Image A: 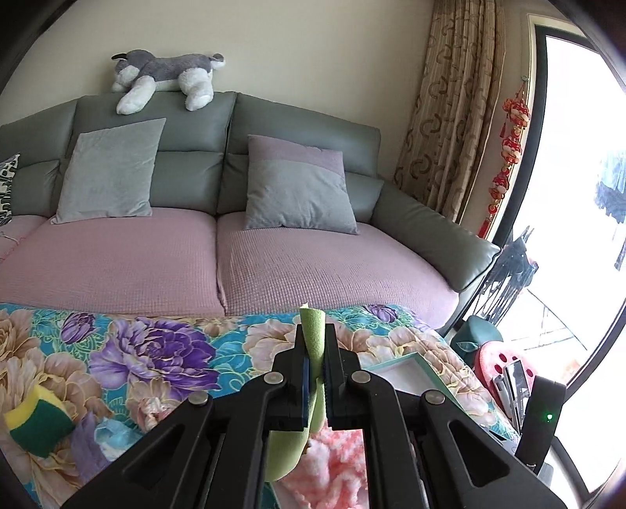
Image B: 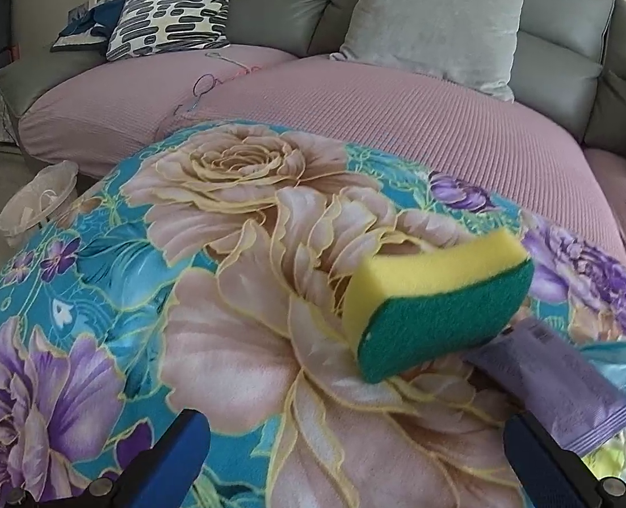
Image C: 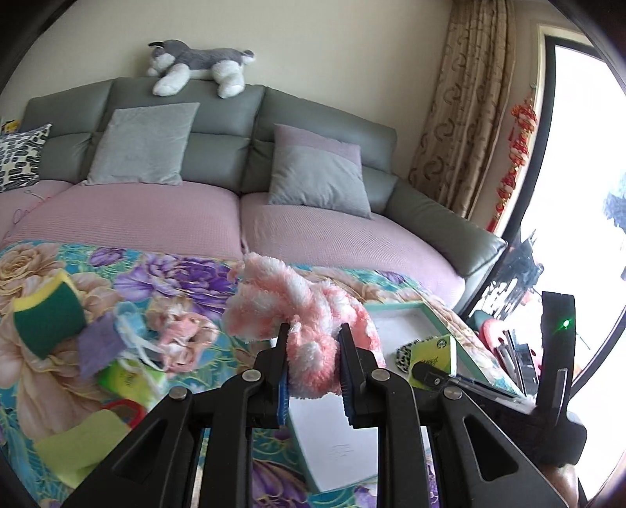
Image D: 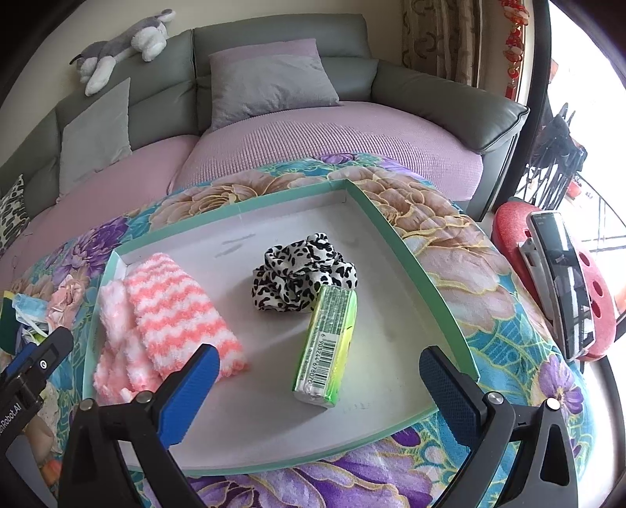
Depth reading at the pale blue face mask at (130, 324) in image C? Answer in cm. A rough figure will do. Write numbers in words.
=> sixteen centimetres
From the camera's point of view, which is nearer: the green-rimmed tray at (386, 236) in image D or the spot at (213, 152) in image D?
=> the green-rimmed tray at (386, 236) in image D
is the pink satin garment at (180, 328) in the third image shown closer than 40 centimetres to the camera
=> yes
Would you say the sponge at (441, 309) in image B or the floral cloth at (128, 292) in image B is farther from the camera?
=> the floral cloth
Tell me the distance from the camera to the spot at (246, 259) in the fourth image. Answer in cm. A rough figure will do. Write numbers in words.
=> twenty-two centimetres
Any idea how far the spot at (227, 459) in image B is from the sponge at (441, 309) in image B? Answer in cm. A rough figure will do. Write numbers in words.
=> thirteen centimetres
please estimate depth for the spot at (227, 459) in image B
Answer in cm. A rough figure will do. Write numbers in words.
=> fifteen centimetres
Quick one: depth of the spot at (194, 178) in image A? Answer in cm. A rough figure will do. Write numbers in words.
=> seventy-five centimetres
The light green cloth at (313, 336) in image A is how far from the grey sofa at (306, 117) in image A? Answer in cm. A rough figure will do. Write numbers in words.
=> one hundred nine centimetres
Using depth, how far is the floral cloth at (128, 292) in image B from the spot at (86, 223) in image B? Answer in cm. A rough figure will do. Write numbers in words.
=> eleven centimetres
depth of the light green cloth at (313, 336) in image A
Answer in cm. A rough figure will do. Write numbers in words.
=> nine centimetres
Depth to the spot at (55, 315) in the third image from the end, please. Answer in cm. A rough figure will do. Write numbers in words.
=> twenty centimetres
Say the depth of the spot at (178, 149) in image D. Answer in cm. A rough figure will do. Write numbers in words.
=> fifty-seven centimetres
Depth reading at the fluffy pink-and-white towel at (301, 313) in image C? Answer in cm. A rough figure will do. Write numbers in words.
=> twelve centimetres
